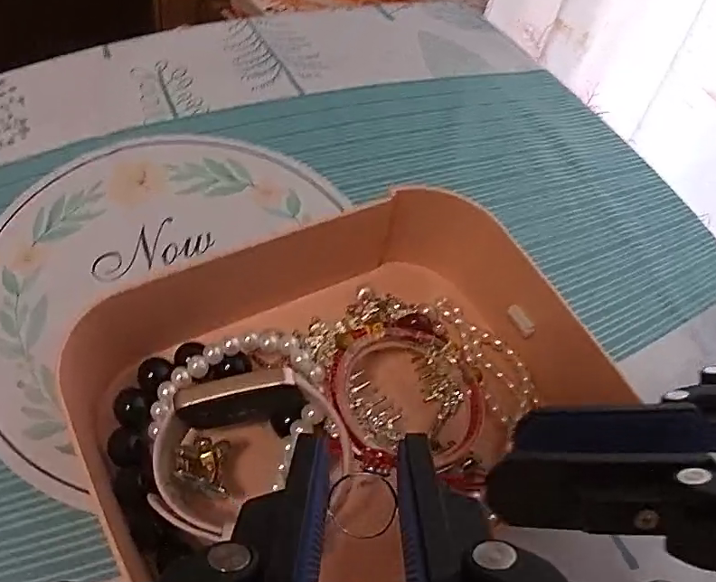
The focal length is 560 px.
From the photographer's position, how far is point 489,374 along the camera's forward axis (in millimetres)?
232

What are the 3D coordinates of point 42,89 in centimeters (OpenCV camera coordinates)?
(-20.9, -13.5, 31.0)

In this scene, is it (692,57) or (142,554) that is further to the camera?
(692,57)

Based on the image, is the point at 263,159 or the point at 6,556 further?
the point at 263,159

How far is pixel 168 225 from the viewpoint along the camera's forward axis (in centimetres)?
25.7

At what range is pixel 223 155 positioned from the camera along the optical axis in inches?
11.48

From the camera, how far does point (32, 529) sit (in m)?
0.165

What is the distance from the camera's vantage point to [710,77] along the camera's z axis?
397mm

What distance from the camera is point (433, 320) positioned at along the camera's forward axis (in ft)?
0.794

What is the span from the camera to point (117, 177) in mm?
271

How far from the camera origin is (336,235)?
22.1 cm

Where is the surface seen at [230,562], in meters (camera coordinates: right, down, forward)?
(-0.018, 0.039, 0.072)

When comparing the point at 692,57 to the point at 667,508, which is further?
the point at 692,57

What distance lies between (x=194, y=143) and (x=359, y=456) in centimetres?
20.1

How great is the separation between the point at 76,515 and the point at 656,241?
1.117ft

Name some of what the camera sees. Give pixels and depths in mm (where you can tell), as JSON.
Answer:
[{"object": "pink tray", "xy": [452, 236], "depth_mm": 238}, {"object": "thin ring", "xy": [363, 505]}]

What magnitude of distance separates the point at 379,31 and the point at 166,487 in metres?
0.369

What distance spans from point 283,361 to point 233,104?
191mm
